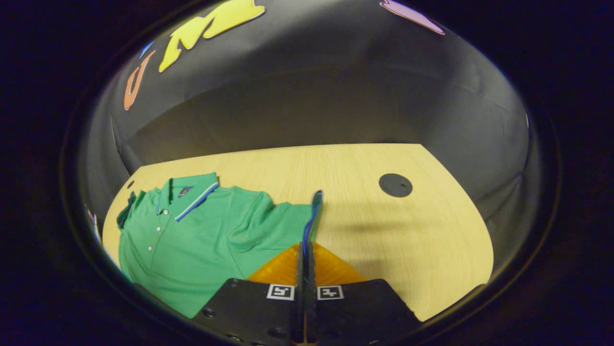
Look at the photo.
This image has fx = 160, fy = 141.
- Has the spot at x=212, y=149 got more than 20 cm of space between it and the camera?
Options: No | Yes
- Yes
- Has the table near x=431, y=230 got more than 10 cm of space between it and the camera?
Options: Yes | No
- Yes
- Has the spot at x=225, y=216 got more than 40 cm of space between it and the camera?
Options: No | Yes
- No
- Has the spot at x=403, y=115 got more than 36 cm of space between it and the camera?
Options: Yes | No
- No
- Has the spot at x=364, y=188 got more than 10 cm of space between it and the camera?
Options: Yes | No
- Yes
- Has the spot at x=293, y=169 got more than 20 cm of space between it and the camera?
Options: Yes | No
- Yes
